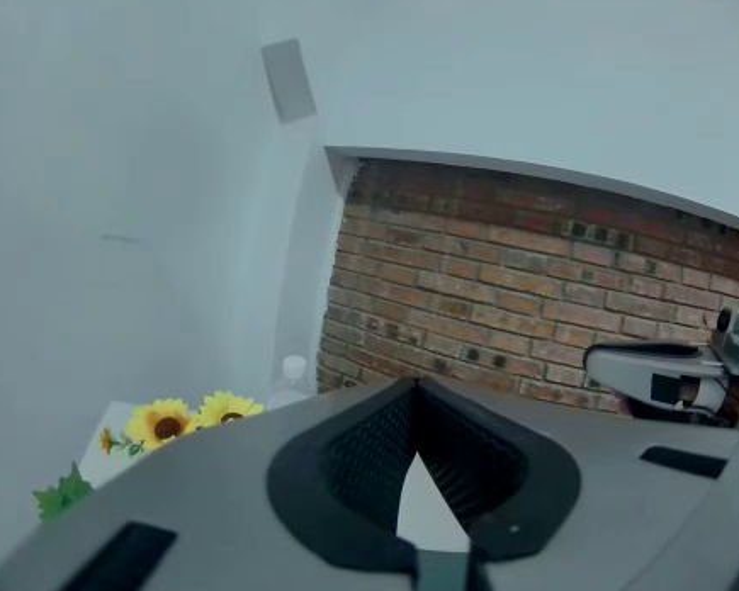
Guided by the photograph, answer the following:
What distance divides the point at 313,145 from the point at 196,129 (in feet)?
1.015

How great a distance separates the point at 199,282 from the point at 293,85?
589mm

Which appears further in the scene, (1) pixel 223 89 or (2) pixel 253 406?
(1) pixel 223 89

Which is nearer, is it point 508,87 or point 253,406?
point 253,406

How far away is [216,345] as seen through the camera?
0.742 meters

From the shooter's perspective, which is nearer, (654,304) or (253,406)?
(253,406)

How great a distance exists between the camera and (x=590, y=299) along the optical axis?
0.540m

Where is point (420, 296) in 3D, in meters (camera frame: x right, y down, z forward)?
(0.150, 0.005, 0.755)

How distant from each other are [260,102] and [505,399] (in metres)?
0.857

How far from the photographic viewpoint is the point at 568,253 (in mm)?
554

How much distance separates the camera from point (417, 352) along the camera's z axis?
0.777 metres

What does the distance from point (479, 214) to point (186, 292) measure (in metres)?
0.819

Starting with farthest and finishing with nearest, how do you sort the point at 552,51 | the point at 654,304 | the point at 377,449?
1. the point at 654,304
2. the point at 552,51
3. the point at 377,449

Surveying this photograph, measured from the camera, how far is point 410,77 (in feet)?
1.768

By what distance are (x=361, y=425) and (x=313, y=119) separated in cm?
79.0

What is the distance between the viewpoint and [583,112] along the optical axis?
364mm

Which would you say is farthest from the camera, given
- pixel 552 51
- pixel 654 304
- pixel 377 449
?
pixel 654 304

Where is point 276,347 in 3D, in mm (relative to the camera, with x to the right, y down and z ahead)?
(-277, 156, 771)

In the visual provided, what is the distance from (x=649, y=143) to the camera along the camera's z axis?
30.0 centimetres

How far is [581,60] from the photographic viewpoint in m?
0.328

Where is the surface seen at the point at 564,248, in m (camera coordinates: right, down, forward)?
(0.525, -0.112, 0.557)

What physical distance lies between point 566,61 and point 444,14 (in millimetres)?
403

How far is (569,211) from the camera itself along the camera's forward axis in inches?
21.09
